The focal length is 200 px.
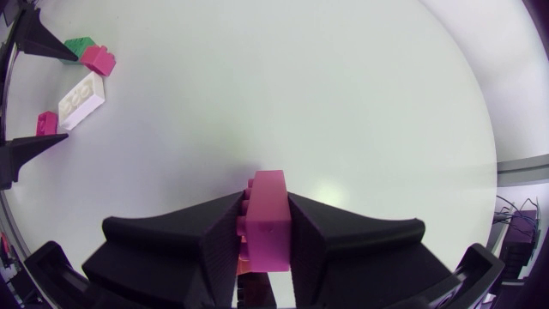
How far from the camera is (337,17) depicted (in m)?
0.19

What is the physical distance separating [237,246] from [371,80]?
203mm

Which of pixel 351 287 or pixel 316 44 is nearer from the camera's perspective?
pixel 351 287

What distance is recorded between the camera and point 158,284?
0.107 feet

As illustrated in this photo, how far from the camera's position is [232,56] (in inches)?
6.61

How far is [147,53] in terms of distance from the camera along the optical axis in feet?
0.52

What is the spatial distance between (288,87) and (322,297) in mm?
159

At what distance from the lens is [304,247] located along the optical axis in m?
0.07

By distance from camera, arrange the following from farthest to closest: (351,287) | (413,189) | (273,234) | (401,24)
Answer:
(401,24), (413,189), (273,234), (351,287)

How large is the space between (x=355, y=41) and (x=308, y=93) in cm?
10.2

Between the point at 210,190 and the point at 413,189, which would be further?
the point at 413,189

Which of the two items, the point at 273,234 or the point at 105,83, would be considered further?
the point at 105,83

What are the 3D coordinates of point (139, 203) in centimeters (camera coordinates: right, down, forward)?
(-11.2, 5.2, 13.9)

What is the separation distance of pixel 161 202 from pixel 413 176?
0.854 feet

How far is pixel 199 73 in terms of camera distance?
162 mm

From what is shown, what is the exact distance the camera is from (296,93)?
17.0 cm

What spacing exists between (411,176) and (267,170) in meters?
0.17

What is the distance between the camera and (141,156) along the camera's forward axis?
0.476 feet

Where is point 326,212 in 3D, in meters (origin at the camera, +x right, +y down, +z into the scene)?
(0.024, 0.028, 0.074)

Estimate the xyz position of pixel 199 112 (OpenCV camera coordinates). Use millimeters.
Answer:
(-57, -28, 157)

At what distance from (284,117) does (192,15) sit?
154 mm

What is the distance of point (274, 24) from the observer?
179 millimetres

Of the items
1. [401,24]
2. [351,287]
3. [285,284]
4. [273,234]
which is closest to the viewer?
[351,287]
